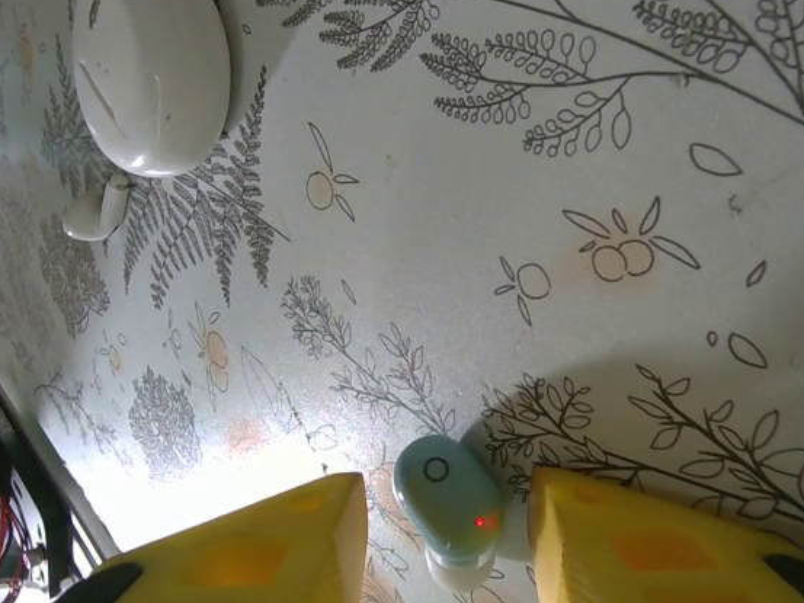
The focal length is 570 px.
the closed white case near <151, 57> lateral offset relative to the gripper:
left: 6.1 centimetres
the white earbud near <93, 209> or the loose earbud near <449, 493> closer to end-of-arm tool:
the loose earbud
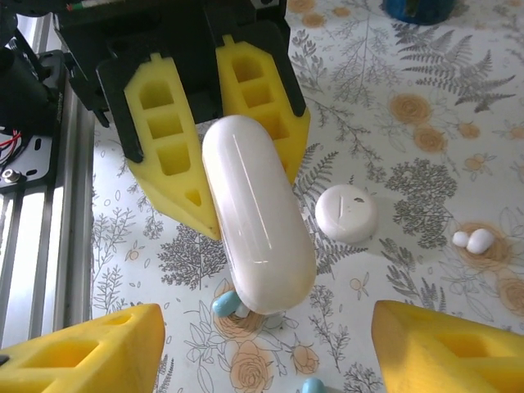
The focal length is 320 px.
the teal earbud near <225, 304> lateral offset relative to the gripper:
left: 2.8 centimetres
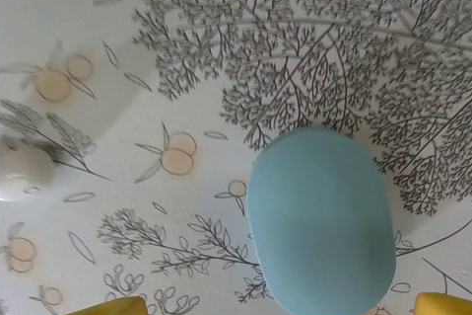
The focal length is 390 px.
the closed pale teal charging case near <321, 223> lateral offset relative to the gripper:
right: 1.2 centimetres
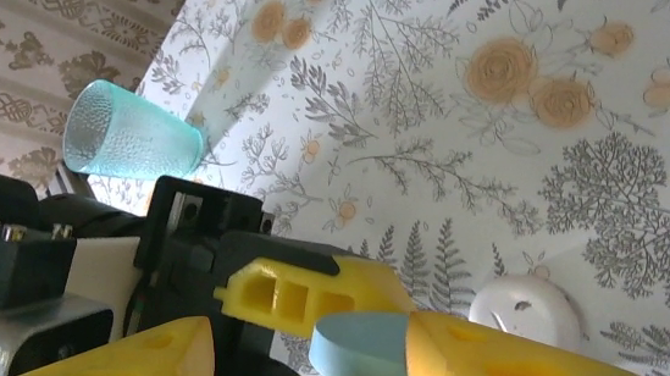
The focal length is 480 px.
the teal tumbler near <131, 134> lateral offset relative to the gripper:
left: 13.4 centimetres
